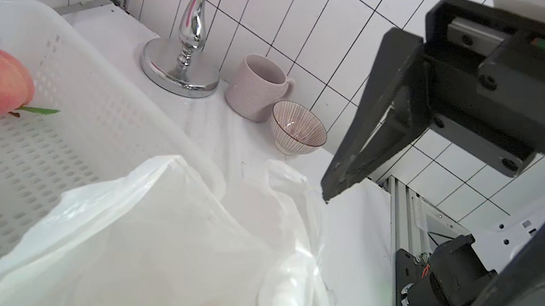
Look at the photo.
* **which nearer the mug vs the white basket:** white basket
* **camera depth of the metal stand @ column 176, row 66 (cm):** 59.5
* **the mug_width (cm):** 8.9
